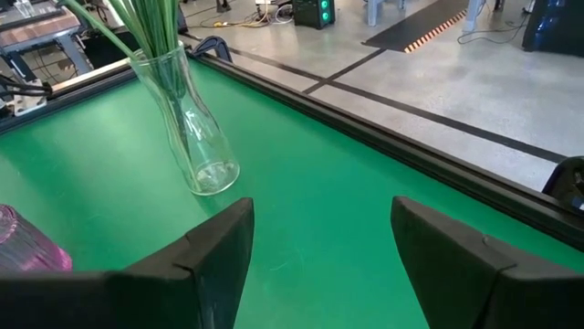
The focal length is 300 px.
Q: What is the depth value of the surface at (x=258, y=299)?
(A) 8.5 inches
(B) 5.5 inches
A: A
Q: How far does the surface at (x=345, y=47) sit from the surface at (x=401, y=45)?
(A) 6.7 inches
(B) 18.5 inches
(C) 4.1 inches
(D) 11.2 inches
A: B
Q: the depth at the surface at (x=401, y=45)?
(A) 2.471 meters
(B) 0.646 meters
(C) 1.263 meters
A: A
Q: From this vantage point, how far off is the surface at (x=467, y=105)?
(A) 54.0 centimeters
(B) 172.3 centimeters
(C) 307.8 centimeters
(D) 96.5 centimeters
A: B
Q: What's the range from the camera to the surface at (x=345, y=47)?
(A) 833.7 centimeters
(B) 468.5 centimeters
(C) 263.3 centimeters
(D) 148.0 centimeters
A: C
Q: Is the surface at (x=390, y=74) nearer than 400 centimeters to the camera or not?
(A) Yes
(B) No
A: A
